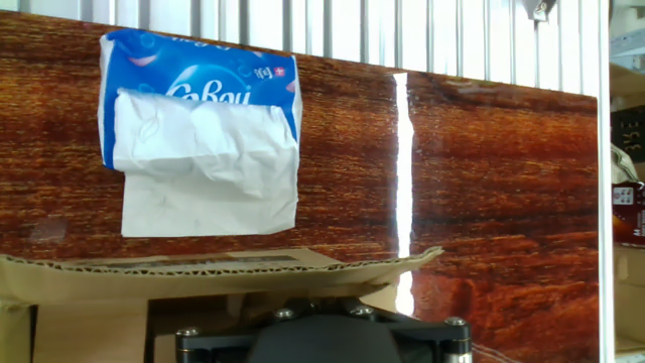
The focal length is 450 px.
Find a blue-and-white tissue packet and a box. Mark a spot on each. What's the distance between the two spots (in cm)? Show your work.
Blue-and-white tissue packet: pixel (200, 104), depth ≈ 32.8 cm
Box: pixel (126, 312), depth ≈ 29.0 cm
Difference in the image plane ≈ 14.3 cm
Depth difference = 32.8 − 29.0 = 3.8 cm
Distance = √(difference in the image plane² + depth difference²) = √(14.3² + 3.8²) = 14.8 cm
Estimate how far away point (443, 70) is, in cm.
49.0
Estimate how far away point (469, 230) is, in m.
0.502
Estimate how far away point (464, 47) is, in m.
0.503
